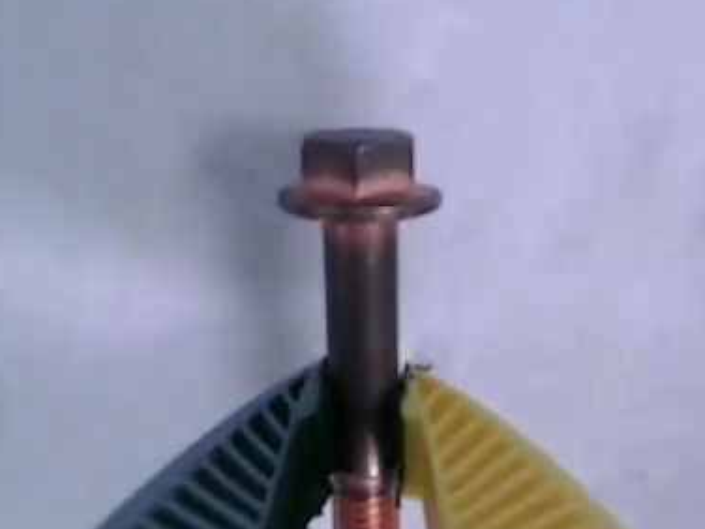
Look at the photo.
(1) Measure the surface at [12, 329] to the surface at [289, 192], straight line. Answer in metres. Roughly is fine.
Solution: Estimated: 0.06 m.
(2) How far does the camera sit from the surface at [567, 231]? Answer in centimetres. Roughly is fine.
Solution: I'd say 12 cm.
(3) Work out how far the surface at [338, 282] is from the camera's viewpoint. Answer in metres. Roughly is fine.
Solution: Around 0.11 m.
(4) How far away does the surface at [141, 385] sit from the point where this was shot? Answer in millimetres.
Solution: Its depth is about 142 mm.
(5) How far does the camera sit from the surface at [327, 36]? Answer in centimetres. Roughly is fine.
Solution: That's 11 cm.
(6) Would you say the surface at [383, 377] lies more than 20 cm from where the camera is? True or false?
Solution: False
